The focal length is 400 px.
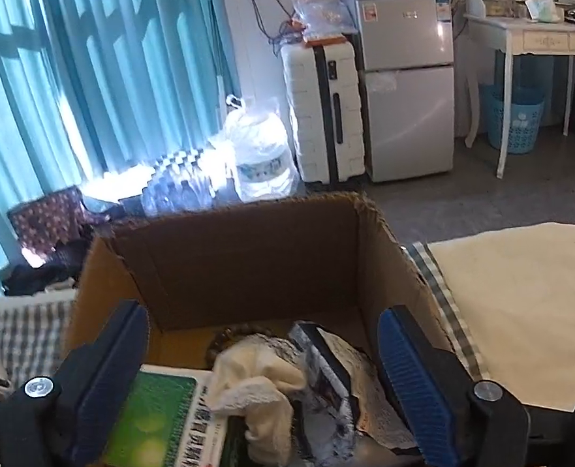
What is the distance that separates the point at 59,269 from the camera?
1.388 m

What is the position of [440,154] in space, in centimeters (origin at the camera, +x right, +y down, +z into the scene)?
(68.4, -34.1, 167.9)

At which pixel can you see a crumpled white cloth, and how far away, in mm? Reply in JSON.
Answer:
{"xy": [259, 398], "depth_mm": 243}

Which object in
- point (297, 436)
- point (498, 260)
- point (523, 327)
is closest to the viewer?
point (297, 436)

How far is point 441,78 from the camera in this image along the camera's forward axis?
1.478m

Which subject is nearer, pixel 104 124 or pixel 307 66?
pixel 307 66

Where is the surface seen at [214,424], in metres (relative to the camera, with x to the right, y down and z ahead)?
(-0.047, 0.129, 0.247)

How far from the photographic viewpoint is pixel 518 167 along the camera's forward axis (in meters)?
1.699

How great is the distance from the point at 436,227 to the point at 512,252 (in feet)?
3.477

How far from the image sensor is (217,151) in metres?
1.926

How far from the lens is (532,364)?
0.315 metres

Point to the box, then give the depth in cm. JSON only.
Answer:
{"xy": [239, 248], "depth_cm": 33.8}

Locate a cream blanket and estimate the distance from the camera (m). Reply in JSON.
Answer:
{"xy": [559, 319], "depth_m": 0.347}

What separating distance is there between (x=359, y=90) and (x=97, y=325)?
4.743ft

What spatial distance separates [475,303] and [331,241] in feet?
0.594

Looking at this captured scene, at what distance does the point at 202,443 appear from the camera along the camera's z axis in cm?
23.4

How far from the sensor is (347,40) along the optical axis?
138.0 cm

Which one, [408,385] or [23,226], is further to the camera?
[23,226]

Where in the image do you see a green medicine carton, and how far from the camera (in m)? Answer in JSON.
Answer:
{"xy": [168, 437], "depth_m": 0.236}

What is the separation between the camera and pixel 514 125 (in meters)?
1.652

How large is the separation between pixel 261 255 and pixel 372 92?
1327mm
